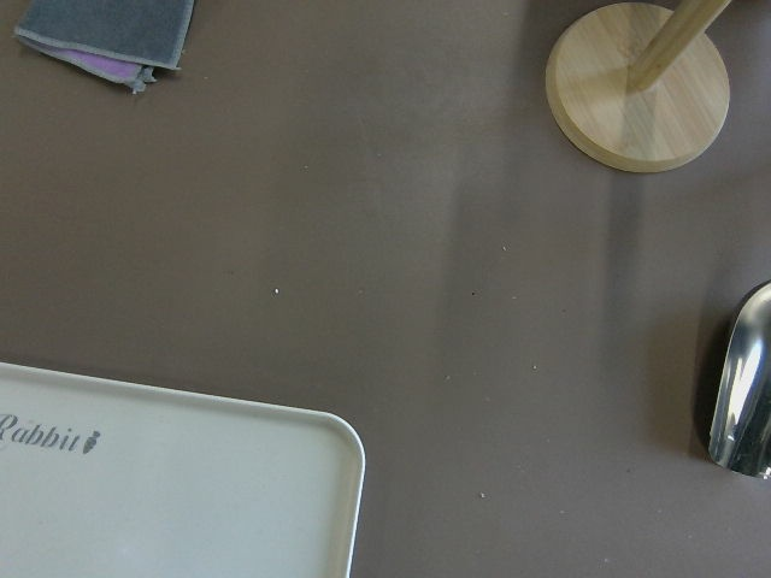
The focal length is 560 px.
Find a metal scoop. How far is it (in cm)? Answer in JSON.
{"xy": [740, 436], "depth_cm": 38.6}
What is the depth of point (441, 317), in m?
0.418
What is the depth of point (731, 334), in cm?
38.6
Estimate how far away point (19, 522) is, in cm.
38.1
